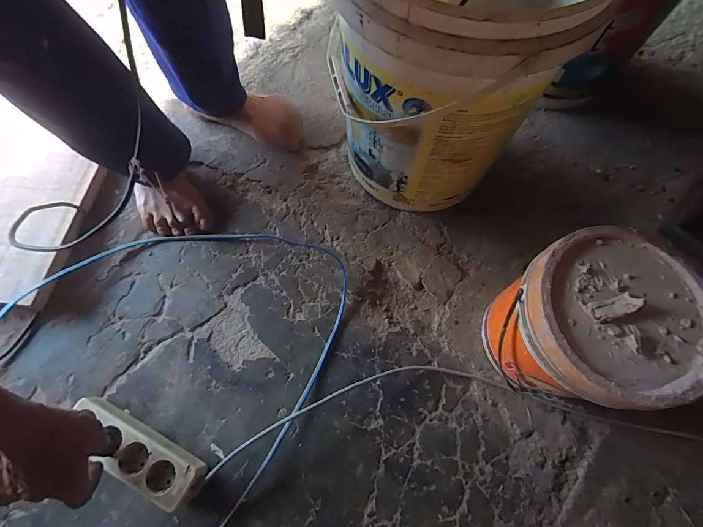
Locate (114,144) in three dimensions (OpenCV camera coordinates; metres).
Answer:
(-0.300, -0.151, 0.446)

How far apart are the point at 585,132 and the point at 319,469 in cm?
76.4

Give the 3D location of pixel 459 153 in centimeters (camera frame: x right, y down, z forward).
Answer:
(14.5, -14.8, 47.0)

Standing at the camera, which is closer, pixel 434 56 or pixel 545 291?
pixel 434 56

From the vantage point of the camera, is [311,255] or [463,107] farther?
[311,255]

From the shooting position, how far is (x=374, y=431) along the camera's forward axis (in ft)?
1.667

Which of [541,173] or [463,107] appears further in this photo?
[541,173]

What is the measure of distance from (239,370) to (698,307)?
0.583 m

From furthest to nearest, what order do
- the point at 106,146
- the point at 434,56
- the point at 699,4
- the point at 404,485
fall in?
the point at 699,4 > the point at 404,485 > the point at 106,146 > the point at 434,56

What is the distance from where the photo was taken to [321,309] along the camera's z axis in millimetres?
575

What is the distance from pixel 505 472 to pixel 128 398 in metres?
0.558

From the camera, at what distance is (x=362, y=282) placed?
0.592m

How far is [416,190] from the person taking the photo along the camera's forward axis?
0.562 m

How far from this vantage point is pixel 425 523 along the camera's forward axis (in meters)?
0.468

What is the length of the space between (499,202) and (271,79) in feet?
1.741

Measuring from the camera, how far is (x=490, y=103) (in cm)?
38.7

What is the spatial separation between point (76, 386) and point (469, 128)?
25.92 inches

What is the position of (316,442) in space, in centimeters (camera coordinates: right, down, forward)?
(-5.0, 25.5, 49.7)

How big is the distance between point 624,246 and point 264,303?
1.647 feet

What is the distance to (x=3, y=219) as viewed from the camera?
576 mm

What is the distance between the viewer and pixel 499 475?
49.1 cm

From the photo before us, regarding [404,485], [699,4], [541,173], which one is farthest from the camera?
[699,4]

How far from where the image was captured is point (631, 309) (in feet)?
1.210
